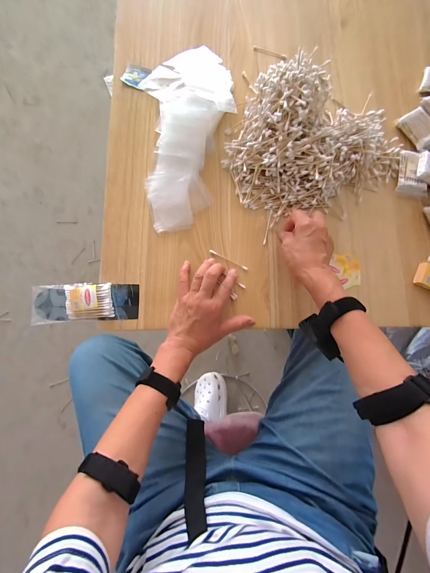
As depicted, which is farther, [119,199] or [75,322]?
[75,322]

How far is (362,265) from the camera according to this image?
0.482 metres

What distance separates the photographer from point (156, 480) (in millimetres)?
398

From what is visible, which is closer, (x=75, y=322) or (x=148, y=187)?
(x=148, y=187)

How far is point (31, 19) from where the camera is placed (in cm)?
110.2

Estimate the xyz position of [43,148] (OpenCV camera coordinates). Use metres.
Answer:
(-0.657, -0.530, 1.022)

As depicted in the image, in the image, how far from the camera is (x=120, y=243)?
47.0 centimetres

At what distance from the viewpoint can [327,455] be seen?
401 mm

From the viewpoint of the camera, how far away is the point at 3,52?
3.541 ft

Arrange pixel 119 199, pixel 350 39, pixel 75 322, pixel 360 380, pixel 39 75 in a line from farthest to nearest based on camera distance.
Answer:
1. pixel 39 75
2. pixel 75 322
3. pixel 350 39
4. pixel 119 199
5. pixel 360 380

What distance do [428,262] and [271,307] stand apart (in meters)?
0.294

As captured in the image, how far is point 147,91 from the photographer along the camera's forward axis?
0.523 m

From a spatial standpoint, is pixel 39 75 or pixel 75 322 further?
pixel 39 75

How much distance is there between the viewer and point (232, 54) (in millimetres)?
550

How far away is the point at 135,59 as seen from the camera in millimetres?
536

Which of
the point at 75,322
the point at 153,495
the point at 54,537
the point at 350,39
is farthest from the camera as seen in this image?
the point at 75,322

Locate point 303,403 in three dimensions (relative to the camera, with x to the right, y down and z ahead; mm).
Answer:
(149, 198, 448)

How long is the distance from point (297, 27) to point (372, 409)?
0.739m

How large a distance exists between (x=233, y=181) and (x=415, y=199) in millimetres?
349

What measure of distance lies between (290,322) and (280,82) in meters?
0.399

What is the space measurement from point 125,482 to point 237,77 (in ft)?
2.277

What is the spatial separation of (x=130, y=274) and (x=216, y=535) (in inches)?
14.52

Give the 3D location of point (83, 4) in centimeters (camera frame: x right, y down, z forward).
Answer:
(-55.6, -119.4, 112.6)
